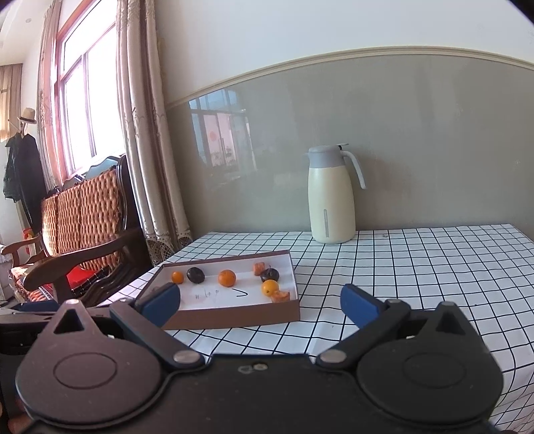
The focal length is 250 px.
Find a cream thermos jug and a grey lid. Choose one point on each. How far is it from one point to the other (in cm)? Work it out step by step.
Cream thermos jug: at (330, 198), depth ≈ 64.1 cm
Grey lid: at (327, 156), depth ≈ 61.9 cm
Difference across the image ≈ 11.0 cm
Depth difference = 64.1 - 61.9 = 2.2 cm
Total distance = √(difference across the image² + depth difference²) = √(11.0² + 2.2²) = 11.2 cm
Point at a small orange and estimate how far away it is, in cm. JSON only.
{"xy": [227, 276], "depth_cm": 54.7}
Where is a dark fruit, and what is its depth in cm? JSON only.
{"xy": [195, 274], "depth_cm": 57.9}
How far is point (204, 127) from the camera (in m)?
0.864
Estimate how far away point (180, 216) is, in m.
0.957
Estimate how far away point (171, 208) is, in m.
0.942
